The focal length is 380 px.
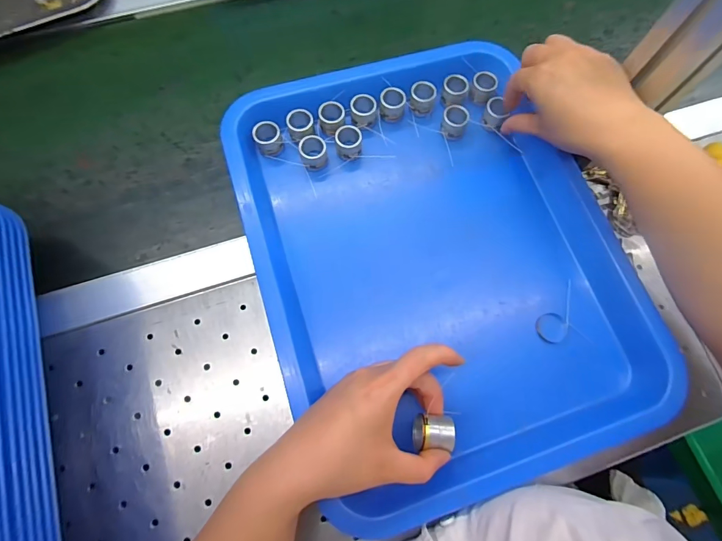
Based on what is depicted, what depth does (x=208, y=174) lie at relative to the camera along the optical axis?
383 millimetres

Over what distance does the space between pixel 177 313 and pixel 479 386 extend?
0.868 ft

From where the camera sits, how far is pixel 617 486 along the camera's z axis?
0.380 meters

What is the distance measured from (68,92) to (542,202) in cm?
50.5

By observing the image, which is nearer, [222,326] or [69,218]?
[222,326]

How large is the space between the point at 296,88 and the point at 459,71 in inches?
6.39

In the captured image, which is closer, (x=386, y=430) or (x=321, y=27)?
(x=386, y=430)

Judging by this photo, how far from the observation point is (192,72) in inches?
16.54

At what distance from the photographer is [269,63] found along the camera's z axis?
42.3 centimetres

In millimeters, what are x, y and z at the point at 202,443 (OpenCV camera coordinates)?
(-124, 137, 311)

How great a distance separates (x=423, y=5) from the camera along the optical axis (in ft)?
1.501

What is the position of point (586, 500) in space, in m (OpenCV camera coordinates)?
(0.152, 0.154, 0.251)

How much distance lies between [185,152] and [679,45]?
0.416m

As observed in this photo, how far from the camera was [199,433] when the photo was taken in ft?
1.025

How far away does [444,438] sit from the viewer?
26.3cm

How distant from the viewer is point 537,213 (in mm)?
363

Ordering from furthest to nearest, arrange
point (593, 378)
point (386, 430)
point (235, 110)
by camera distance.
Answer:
1. point (235, 110)
2. point (593, 378)
3. point (386, 430)

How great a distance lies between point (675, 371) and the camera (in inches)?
11.14

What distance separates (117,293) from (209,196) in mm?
120

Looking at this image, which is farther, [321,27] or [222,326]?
[321,27]

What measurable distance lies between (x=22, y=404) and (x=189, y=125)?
0.274m

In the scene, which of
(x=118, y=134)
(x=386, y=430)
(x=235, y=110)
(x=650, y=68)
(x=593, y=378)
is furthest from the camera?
(x=118, y=134)

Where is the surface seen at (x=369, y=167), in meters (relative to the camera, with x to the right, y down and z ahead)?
(0.010, -0.102, 0.377)
